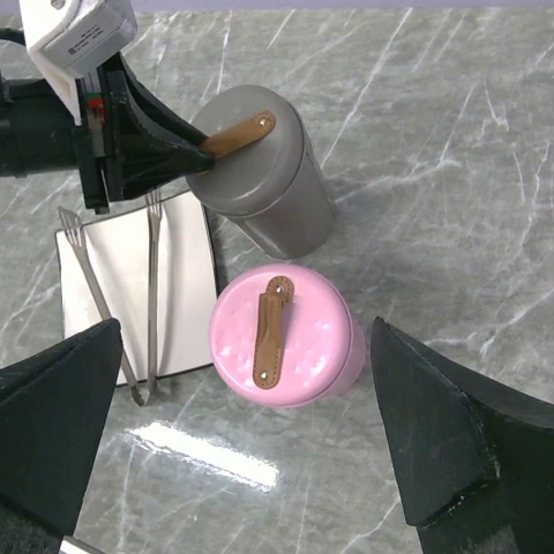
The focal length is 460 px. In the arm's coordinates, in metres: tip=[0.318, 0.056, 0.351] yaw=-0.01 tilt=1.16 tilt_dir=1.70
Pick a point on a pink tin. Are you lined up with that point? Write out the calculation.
Pink tin: pixel (323, 352)
Where the gripper would land if it went straight down: (336, 366)
Error right in the picture: about -0.008 m
Error up in the picture: about 0.009 m
Picture right, in the arm's axes = (cos(yaw), sin(yaw)) = (cos(-0.01), sin(-0.01)) = (1.000, -0.010)
Picture up, in the arm's axes = (-sin(yaw), cos(yaw)) = (0.010, 1.000)
Move = error right * picture right + error up * picture up = -0.008 * (1.000, -0.010) + 0.009 * (0.010, 1.000) = (-0.008, 0.009) m
New position = tip + move = (0.318, 0.056) + (-0.008, 0.009) = (0.310, 0.065) m
Length of the move = sqrt((-0.008)^2 + 0.009^2) = 0.012 m
Lined up (within 0.02 m)? 0.012 < 0.02, so yes
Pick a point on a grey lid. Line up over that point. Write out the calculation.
Grey lid: pixel (248, 179)
Where the gripper would land if it went straight down: (336, 366)
Error right in the picture: about -0.059 m
Error up in the picture: about 0.144 m
Picture right, in the arm's axes = (cos(yaw), sin(yaw)) = (cos(-0.01), sin(-0.01)) = (1.000, -0.010)
Picture up, in the arm's axes = (-sin(yaw), cos(yaw)) = (0.010, 1.000)
Move = error right * picture right + error up * picture up = -0.059 * (1.000, -0.010) + 0.144 * (0.010, 1.000) = (-0.058, 0.145) m
New position = tip + move = (0.318, 0.056) + (-0.058, 0.145) = (0.260, 0.201) m
Length of the move = sqrt((-0.058)^2 + 0.145^2) = 0.156 m
Lined up before the move (within 0.02 m)? 0.156 >= 0.02, so no
